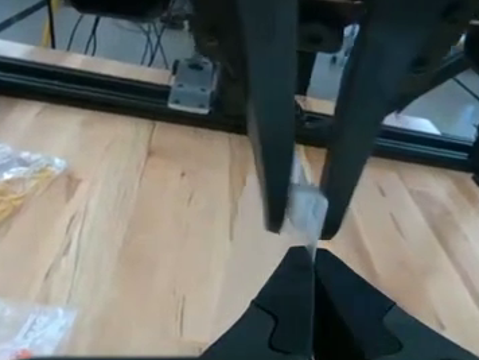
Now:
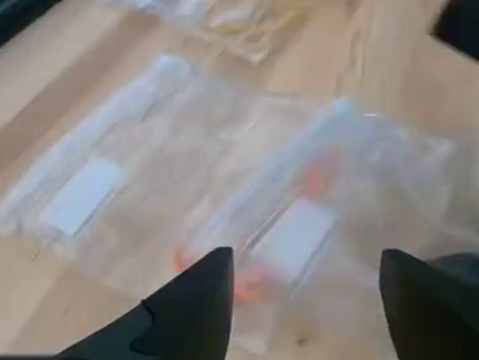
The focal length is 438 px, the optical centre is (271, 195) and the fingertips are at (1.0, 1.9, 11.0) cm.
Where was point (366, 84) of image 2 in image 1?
[79, 268]
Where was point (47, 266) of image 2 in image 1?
out of view
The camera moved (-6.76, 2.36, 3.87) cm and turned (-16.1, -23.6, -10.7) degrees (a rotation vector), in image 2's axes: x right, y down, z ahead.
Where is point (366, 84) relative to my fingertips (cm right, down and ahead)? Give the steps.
Same point in image 1: (79, 268)
Lens distortion: small
Without the rotation = (79, 268) rotated by (16.1, 23.6, 10.7) degrees = (272, 124)
Disparity in x = 272 − 366 = -94 px
Pixels from centre = 272 − 271 = 1 px
Depth = (focal length × move right − pixels from centre × move ahead) / disparity = (438 × (-6.76) − 1 × 3.87) / (-94) = (-2960.88 − 3.87) / (-94) = -2964.75 / (-94) = 31.5 cm
Right of the camera = (x − centre x) × depth / focal length = (366 − 271) × 31.5 / 438 = 6.8 cm
Down from the camera = (y − centre y) × depth / focal length = (84 − 195) × 31.5 / 438 = -8.0 cm
Offset = (right, down, depth) − fingertips = (6.8, -8.0, 31.5) − (1.0, 1.9, 11.0) = (5.8, -9.9, 20.5) cm
Between the fingers? no
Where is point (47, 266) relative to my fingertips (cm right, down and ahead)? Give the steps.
Same point in image 1: out of view, so can't triangulate
Estimated depth ≈ 20.5 cm
Right of the camera = (x − centre x) × depth / focal length = (47 − 271) × 20.5 / 438 = -10.5 cm
Down from the camera = (y − centre y) × depth / focal length = (266 − 195) × 20.5 / 438 = 3.3 cm
Offset = (right, down, depth) − fingertips = (-10.5, 3.3, 20.5) − (1.0, 1.9, 11.0) = (-11.5, 1.4, 9.5) cm
Between the fingers? no
